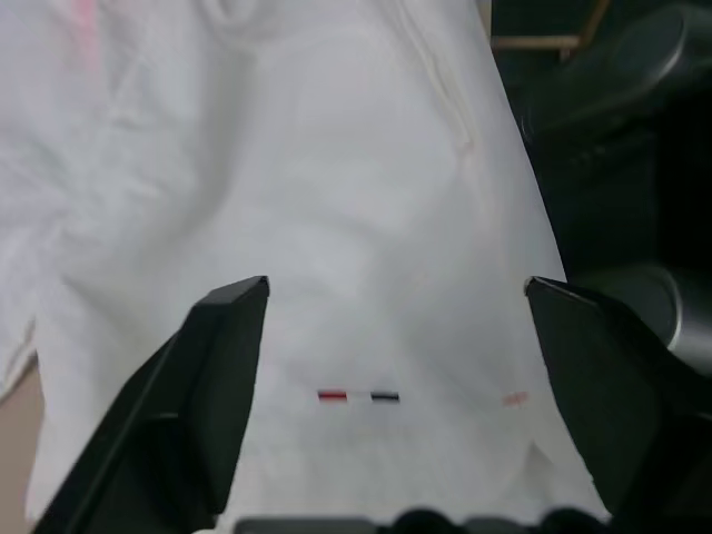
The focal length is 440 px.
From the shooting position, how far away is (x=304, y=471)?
176 mm

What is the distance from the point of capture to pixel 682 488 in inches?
2.43

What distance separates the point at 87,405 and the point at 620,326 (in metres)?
0.18

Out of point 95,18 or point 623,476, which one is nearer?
point 623,476

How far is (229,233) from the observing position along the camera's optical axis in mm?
209

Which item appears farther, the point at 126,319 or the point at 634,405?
the point at 126,319

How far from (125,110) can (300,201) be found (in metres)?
0.10

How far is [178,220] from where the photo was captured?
204 millimetres

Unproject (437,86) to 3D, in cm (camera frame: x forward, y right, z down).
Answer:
(21.3, 3.9, -9.0)

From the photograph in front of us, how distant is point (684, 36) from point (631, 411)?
0.37 m

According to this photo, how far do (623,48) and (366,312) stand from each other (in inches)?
13.58

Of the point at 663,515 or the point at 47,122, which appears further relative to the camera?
the point at 47,122

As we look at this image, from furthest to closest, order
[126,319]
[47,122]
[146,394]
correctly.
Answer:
[47,122] > [126,319] > [146,394]

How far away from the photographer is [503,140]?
0.19 meters

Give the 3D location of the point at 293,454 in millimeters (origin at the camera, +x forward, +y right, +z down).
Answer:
(178, -26, 75)

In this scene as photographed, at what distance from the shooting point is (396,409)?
17.9cm

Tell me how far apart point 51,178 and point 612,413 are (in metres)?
0.28

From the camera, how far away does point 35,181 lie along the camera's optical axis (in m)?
0.24

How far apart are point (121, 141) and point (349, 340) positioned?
0.14 meters

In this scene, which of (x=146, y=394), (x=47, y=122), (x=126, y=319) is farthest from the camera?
(x=47, y=122)

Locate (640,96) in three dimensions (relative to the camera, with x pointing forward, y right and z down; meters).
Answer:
(0.348, 0.228, -0.140)

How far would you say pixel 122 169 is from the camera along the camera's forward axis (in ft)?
0.65

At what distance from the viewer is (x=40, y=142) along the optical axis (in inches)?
9.84
